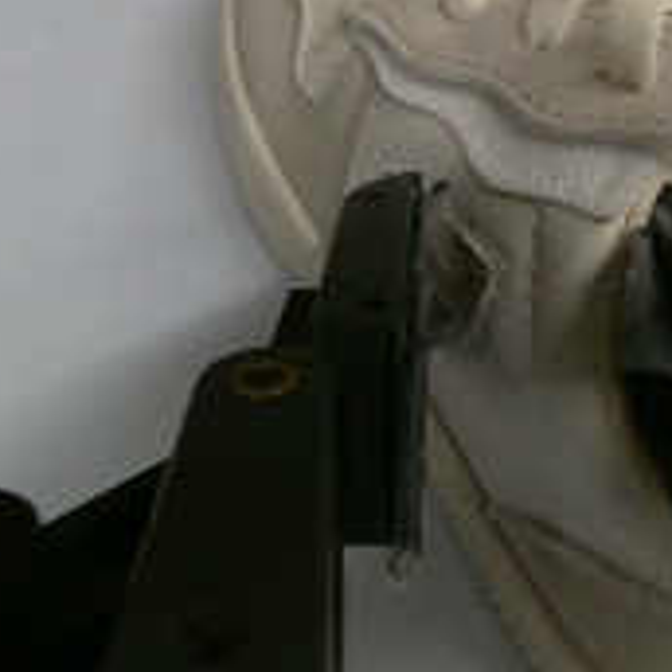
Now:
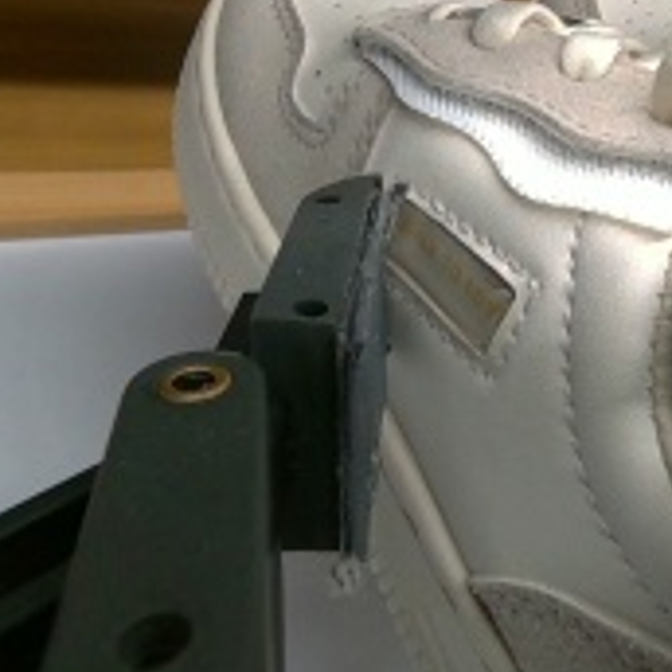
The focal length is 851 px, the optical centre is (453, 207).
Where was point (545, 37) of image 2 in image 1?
moved
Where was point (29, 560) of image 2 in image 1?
on the gripper
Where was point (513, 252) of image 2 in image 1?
moved
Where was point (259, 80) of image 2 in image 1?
moved
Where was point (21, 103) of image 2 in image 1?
out of view
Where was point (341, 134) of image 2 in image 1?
moved
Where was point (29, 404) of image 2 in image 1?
[159, 76]
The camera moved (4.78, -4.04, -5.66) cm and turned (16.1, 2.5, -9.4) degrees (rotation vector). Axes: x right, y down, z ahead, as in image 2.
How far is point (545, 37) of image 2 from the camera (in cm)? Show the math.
Same point in image 1: it moved, so can't triangulate
Estimated depth ≈ 12.2 cm
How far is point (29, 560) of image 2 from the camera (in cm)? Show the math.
Same point in image 1: it moves with the camera, so can't triangulate
Estimated depth ≈ 6.6 cm
